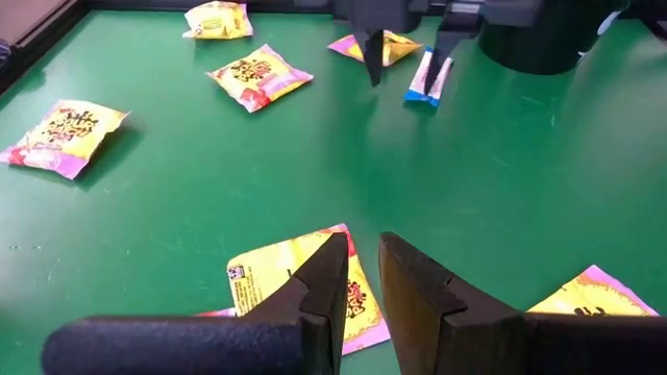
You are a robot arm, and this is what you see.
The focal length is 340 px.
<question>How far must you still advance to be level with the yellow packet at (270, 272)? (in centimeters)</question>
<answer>Approx. 8.7 cm</answer>
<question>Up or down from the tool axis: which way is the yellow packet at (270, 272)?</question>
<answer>Down</answer>
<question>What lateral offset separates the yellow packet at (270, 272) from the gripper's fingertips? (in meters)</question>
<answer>Left 0.052 m</answer>
